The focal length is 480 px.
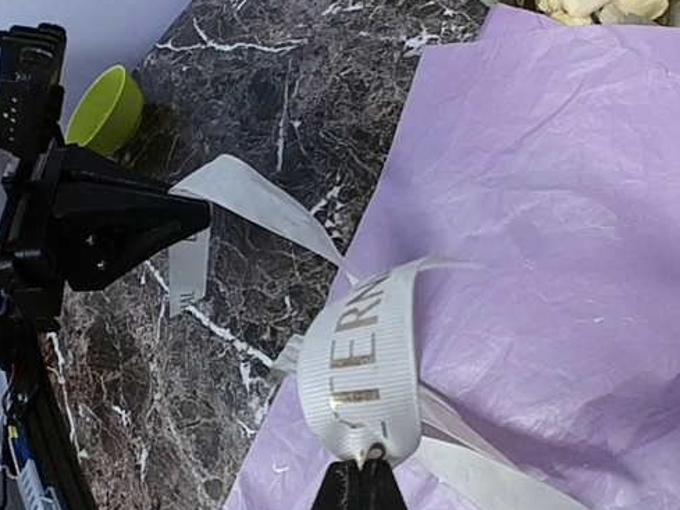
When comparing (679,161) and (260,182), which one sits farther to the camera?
(260,182)

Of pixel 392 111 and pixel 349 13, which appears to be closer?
pixel 392 111

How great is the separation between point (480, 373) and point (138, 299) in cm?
30.5

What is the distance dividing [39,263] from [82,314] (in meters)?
0.28

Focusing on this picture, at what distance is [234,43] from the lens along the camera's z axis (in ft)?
1.49

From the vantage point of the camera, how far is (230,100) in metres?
0.42

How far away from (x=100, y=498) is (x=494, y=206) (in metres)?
0.38

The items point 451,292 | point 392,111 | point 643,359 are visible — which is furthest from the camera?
point 392,111

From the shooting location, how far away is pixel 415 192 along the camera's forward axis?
25.2cm

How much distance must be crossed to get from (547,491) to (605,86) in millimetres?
172

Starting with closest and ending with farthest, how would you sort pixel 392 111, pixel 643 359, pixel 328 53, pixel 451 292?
pixel 643 359, pixel 451 292, pixel 392 111, pixel 328 53

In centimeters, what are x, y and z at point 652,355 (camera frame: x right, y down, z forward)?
(11.2, 3.7, 14.3)

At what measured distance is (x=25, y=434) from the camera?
0.43 meters

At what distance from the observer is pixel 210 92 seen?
440 mm

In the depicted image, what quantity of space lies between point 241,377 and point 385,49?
25.9cm

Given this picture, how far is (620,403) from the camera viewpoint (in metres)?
0.15

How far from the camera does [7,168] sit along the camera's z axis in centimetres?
18.6

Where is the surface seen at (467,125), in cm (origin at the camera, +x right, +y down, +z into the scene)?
(6.7, -6.8, 23.9)

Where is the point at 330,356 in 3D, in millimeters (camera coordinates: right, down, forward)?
(-2, 20, 92)

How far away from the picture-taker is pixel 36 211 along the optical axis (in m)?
0.19

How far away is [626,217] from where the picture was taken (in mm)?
169

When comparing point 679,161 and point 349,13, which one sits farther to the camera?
point 349,13

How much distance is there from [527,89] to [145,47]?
578mm
